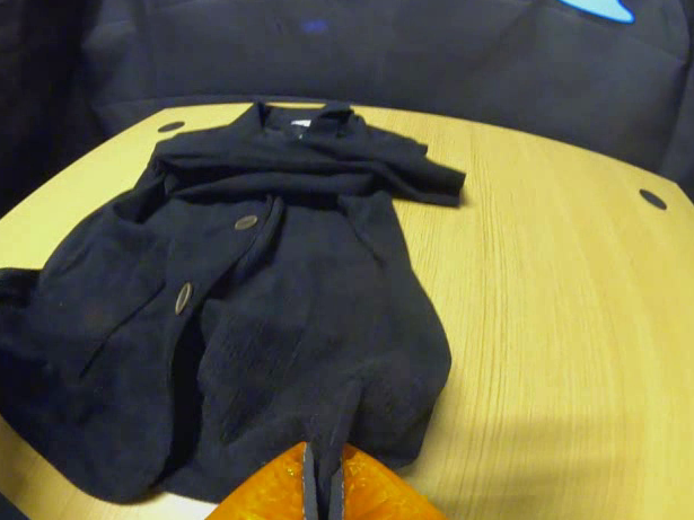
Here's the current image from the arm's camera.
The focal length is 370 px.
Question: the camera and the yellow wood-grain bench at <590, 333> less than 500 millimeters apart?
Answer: Yes.

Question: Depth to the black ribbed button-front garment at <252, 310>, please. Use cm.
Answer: 22.8 centimeters or so.

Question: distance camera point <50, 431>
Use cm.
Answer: That's 15.4 centimeters.

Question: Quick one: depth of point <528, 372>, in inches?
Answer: Its depth is about 8.3 inches.

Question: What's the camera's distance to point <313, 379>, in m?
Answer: 0.201 meters, roughly.

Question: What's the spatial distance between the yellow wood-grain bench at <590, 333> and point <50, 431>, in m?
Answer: About 0.394 meters apart.

